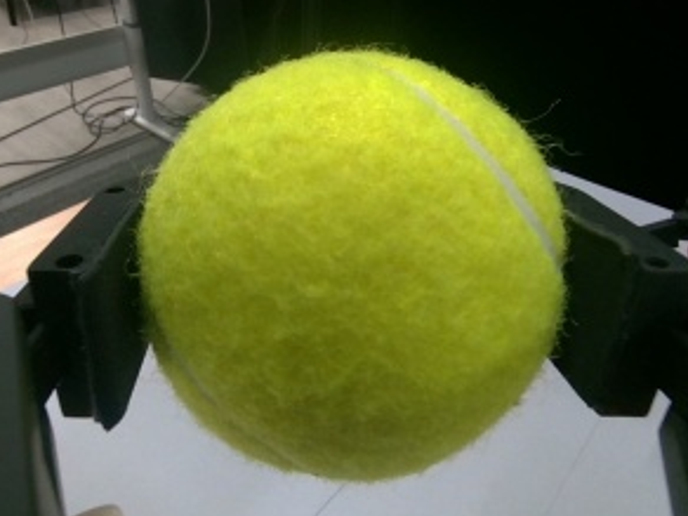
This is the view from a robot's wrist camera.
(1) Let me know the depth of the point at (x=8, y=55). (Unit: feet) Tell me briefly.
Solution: The depth of the point at (x=8, y=55) is 5.1 ft.
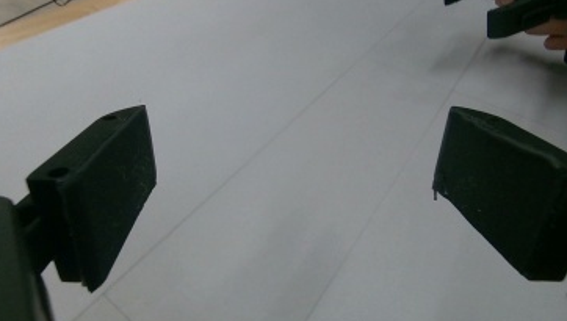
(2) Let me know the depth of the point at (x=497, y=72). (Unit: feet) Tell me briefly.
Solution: The depth of the point at (x=497, y=72) is 1.1 ft.
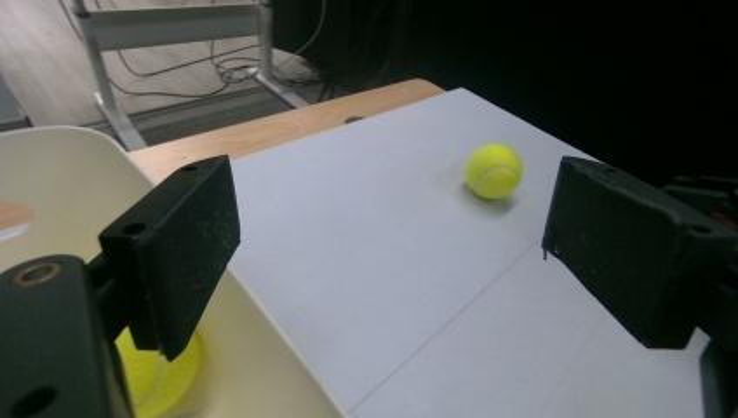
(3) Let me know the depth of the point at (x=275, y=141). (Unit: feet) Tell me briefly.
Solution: The depth of the point at (x=275, y=141) is 1.7 ft.
